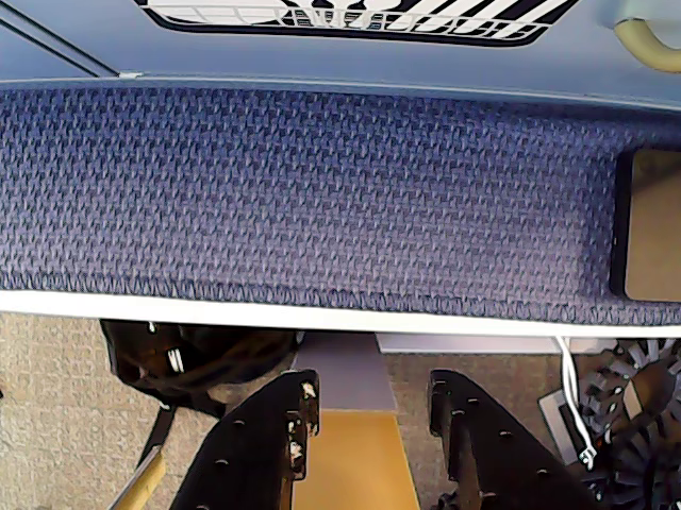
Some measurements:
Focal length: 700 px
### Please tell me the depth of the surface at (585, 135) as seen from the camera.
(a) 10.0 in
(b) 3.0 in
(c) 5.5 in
a

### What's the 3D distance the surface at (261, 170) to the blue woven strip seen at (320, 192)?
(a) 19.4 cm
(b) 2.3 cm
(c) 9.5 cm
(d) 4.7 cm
b

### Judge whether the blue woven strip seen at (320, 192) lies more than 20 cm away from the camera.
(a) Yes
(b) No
a

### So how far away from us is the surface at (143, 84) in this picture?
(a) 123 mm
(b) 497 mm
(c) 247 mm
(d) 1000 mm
c

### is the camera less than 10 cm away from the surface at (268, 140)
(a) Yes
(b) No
b

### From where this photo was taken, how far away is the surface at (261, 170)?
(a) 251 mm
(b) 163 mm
a

